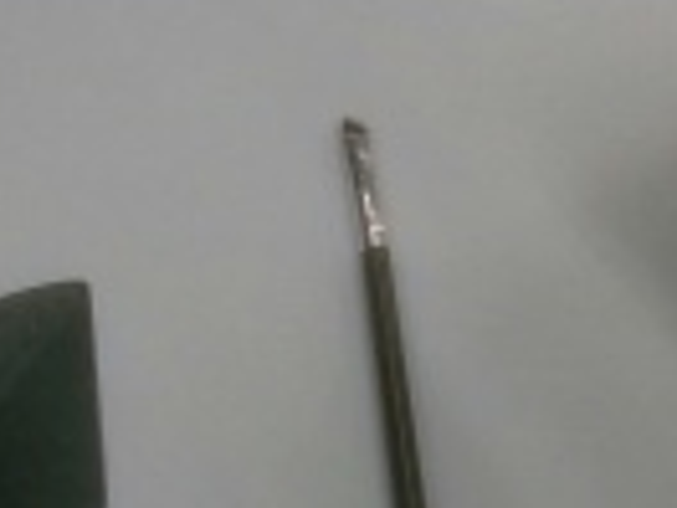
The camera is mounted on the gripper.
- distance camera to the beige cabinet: Can't see any beige cabinet.
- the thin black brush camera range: 21 centimetres.
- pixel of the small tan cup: No small tan cup in view.
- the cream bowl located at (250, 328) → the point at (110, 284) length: Cream bowl not visible.
